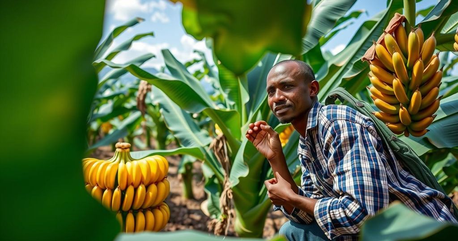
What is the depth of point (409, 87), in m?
1.030
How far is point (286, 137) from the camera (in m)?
2.061
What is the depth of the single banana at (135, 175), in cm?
116.8
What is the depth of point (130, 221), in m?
1.188
